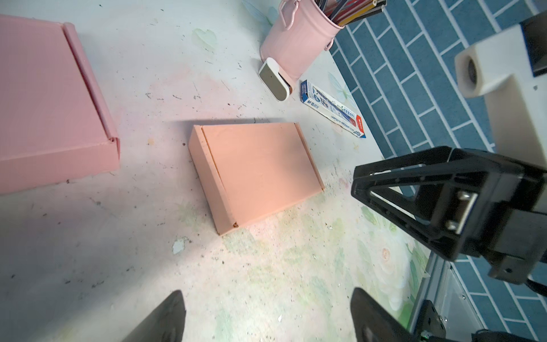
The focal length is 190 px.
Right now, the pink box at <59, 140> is 166 mm from the gripper tips.
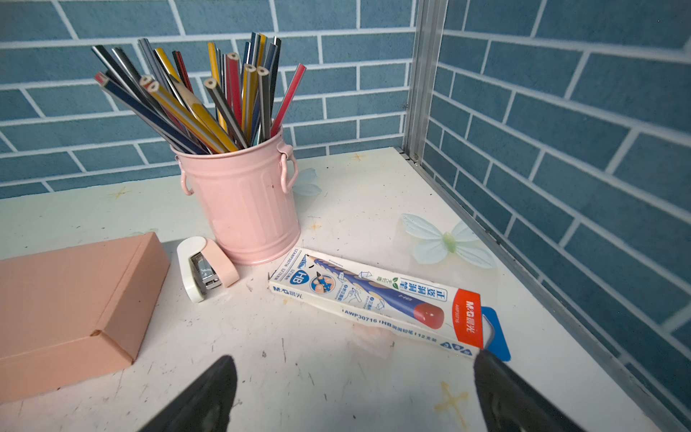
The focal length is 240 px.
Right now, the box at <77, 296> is 229 mm from the gripper tips.
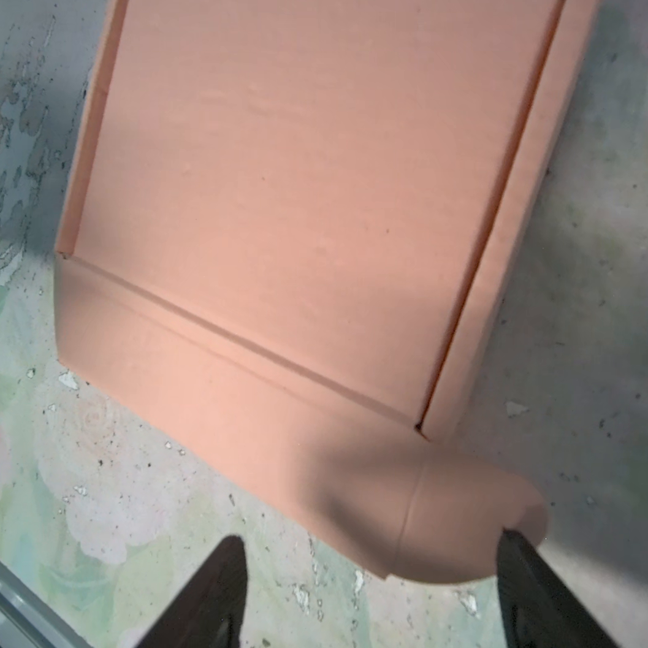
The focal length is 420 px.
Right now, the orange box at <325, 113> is 103 mm from the gripper tips.
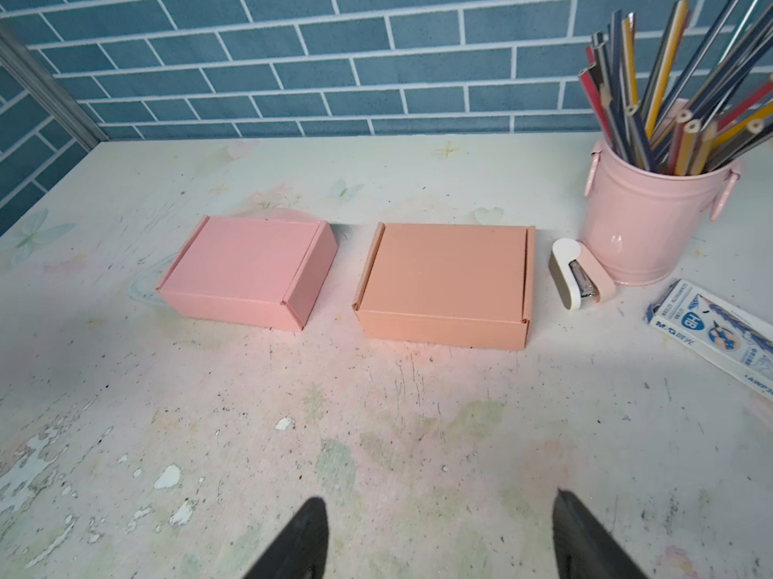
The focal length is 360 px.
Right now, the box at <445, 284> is 237 mm from the gripper tips.
